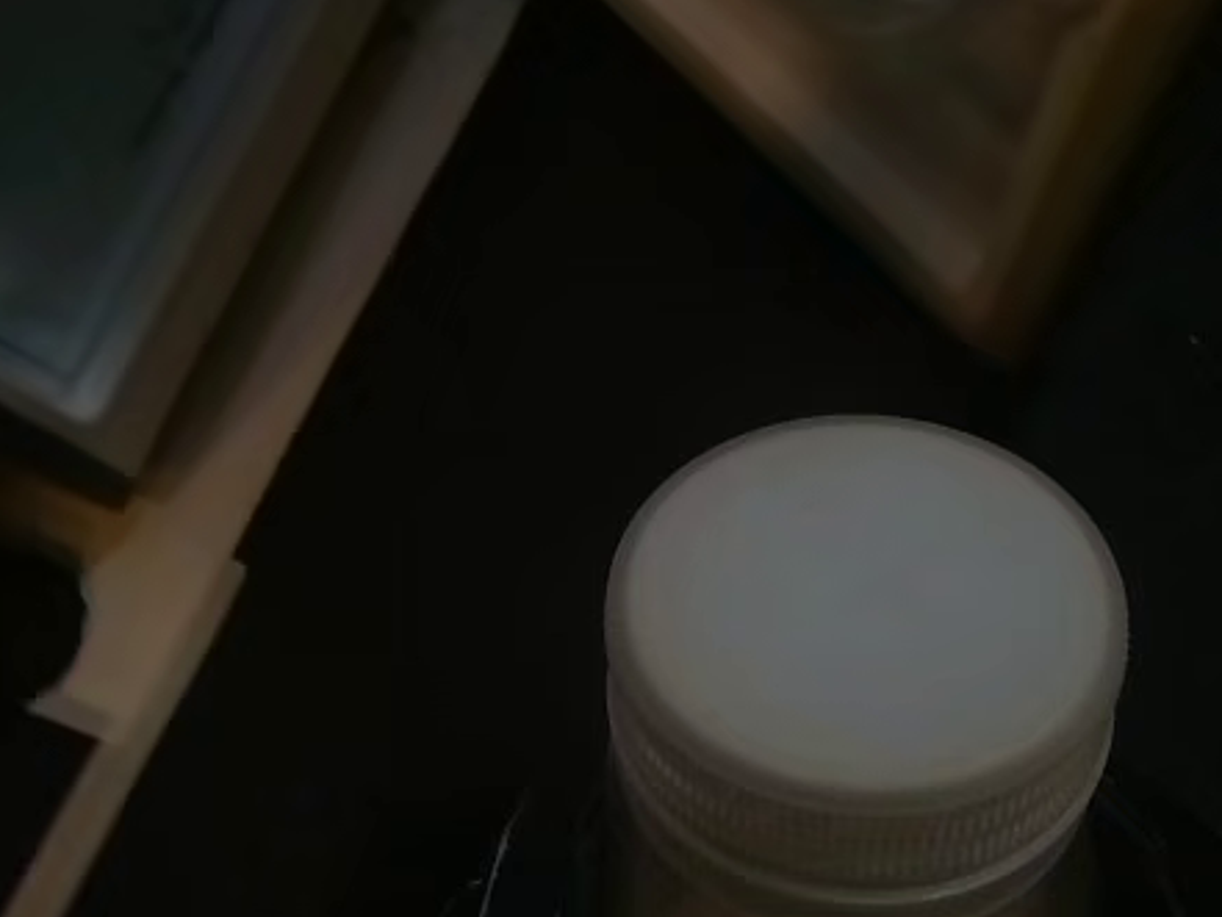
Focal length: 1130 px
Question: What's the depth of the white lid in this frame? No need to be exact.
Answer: 3in.

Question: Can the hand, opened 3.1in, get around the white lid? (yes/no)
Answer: Yes.

